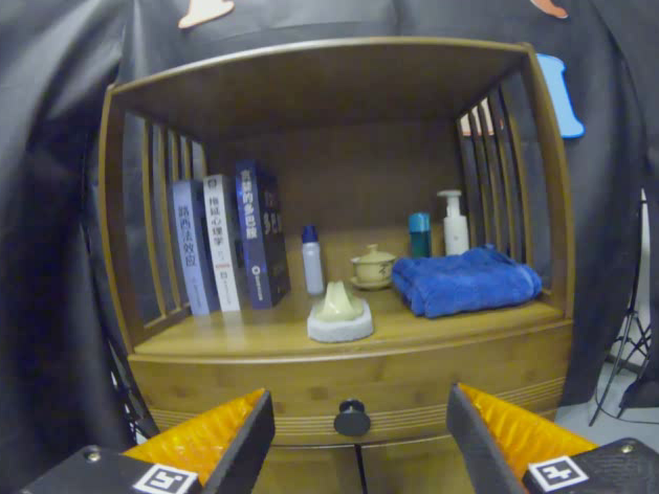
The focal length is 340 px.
Estimate how far from the lens the surface at column 411, row 260 is. Roughly is fine. -> 52cm.
how far the surface at column 518, row 174 from the surface at column 411, row 260
Roughly is fine. -> 22cm.
Guess how far the surface at column 308, row 238 is from the lens. Roughly is fine. -> 61cm.
Is it the case that the surface at column 300, row 205 lies farther from the camera than the surface at column 333, row 434? Write 1 for yes and 0 for no. -> 1
How do the surface at column 518, row 174 and the surface at column 326, row 271 compare, which is closer to the camera? -> The surface at column 518, row 174.
What's the distance between the surface at column 326, row 271 and the surface at column 308, row 238? Roughly is fine. -> 12cm.
camera to the surface at column 569, row 339 distance pls
Roughly is fine. -> 32cm.
